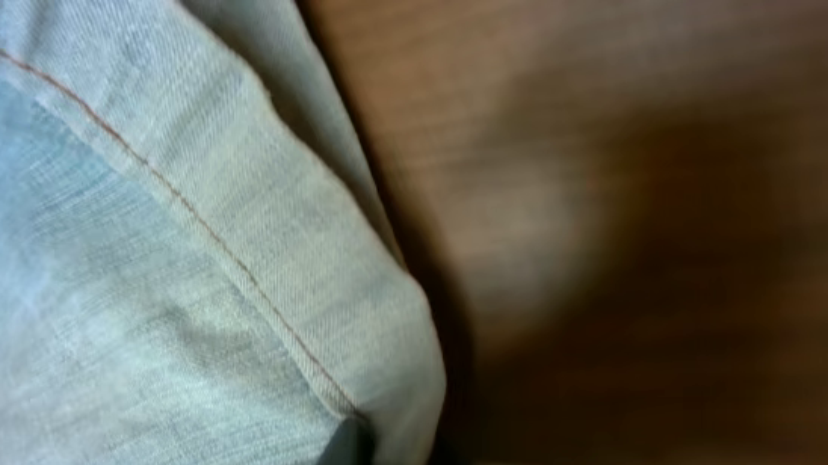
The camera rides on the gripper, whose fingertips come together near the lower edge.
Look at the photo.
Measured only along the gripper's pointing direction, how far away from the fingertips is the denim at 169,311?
around 27 mm

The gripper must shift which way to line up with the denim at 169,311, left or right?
left

